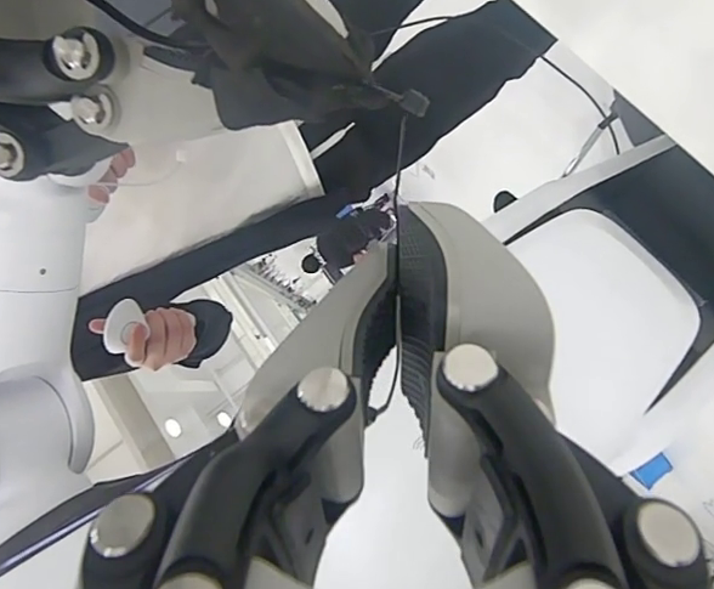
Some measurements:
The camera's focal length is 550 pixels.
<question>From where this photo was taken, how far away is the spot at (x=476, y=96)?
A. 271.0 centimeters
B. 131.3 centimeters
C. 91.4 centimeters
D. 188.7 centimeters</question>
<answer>C</answer>
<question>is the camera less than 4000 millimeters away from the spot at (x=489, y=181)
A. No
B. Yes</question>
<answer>B</answer>
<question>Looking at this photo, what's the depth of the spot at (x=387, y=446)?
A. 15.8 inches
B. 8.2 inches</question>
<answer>A</answer>
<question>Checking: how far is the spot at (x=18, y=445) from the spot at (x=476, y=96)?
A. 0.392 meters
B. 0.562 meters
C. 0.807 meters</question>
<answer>C</answer>
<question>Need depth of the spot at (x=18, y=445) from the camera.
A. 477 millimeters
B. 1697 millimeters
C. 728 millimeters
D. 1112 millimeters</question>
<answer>A</answer>
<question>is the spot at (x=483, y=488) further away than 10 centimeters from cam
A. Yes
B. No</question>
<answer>B</answer>
